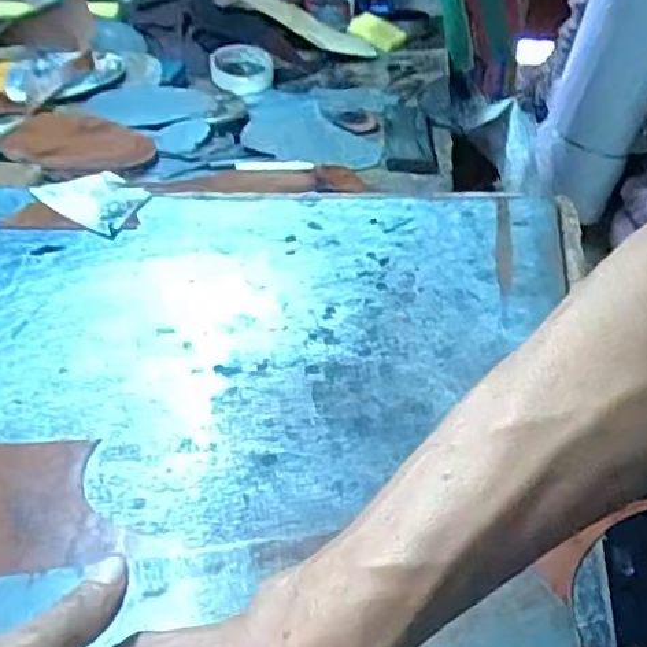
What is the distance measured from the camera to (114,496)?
1.531 ft

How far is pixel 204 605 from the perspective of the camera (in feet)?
1.325

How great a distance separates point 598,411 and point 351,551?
0.332 ft

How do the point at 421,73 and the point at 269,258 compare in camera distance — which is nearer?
the point at 269,258

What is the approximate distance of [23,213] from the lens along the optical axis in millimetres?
758

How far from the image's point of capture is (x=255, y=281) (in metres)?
0.633

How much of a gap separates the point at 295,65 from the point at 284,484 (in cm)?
80.8

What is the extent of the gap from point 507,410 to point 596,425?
0.105 feet

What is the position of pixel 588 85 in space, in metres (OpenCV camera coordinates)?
(0.744, -0.668, 2.093)

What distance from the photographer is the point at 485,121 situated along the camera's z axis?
127.2 centimetres

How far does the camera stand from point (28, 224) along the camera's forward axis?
2.439ft

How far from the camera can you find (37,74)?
3.340 ft

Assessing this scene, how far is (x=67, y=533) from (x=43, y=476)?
5.0cm

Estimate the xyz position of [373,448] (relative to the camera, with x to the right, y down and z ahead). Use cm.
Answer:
(3.2, 7.9, 48.4)

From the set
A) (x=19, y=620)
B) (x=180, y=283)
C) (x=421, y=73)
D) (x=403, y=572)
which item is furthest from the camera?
(x=421, y=73)

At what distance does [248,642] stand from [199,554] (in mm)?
156

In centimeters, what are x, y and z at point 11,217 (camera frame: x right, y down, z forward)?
(-29.3, -10.0, 75.1)

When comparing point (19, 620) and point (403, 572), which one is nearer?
point (403, 572)

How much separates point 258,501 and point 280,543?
3.6 centimetres

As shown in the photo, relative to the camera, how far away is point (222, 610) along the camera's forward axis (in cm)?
40.1

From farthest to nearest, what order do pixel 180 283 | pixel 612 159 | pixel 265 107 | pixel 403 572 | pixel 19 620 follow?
pixel 612 159
pixel 265 107
pixel 180 283
pixel 19 620
pixel 403 572

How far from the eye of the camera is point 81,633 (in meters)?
0.279

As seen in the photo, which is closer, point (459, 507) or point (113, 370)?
point (459, 507)
